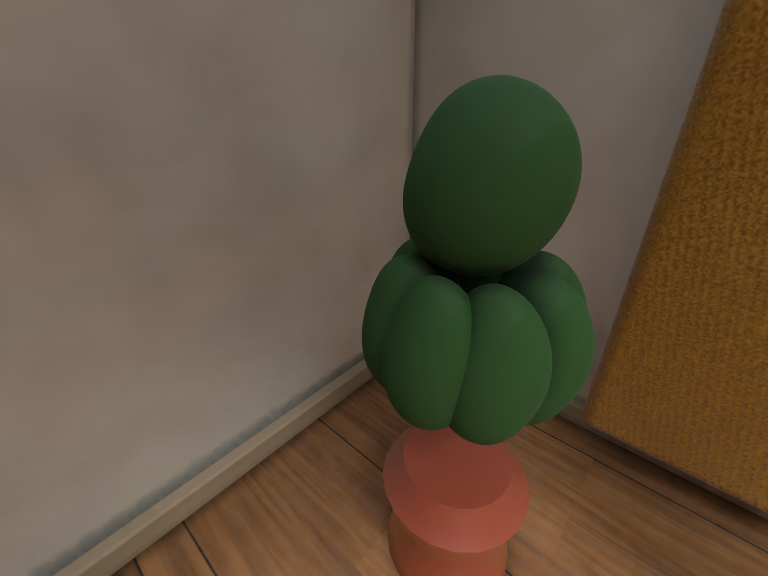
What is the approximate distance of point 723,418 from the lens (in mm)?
914

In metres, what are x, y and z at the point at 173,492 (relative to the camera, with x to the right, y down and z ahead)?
(-0.625, 0.607, 1.077)

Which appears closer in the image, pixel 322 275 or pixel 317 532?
pixel 317 532

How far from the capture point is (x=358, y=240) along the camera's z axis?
141.1 cm

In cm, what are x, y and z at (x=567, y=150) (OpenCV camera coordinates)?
(22.6, -17.0, 44.8)

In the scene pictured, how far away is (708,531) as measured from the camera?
105.2 centimetres

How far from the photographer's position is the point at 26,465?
2.691ft

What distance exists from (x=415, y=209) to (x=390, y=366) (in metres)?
0.25

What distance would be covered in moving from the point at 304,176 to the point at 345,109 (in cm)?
26.3

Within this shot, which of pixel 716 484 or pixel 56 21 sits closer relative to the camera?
pixel 56 21

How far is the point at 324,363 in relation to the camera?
4.880 ft

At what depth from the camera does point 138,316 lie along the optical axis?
899 millimetres

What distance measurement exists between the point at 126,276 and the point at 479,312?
0.82 metres

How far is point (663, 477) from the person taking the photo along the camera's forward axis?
47.21 inches

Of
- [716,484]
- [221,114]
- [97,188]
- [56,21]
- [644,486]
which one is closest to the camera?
[56,21]

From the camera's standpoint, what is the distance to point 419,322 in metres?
0.54

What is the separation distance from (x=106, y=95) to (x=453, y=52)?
1.02m

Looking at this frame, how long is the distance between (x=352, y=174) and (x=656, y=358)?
1.07m

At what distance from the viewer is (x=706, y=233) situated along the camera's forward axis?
80.6cm

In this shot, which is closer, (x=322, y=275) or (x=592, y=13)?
(x=592, y=13)

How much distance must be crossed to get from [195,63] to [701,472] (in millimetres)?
1658

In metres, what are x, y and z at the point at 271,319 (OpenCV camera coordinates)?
(-0.376, 0.105, 1.213)

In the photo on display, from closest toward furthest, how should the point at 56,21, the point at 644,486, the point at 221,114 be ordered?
the point at 56,21, the point at 221,114, the point at 644,486
